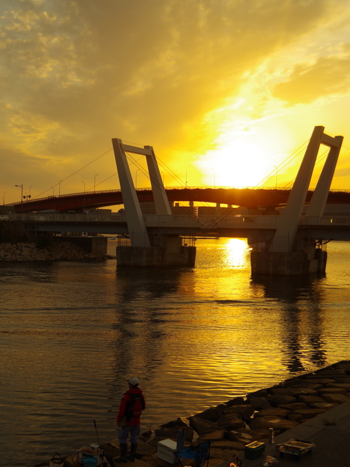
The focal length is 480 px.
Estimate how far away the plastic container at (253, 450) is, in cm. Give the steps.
Endpoints: (243, 449), (264, 449)
Physical size ≈ 33.9 cm
Size in pixels = 264 - 243 = 21 px
Depth = focal length · physical size / size in pixels = 480 · 33.9 / 21 = 774.9 cm
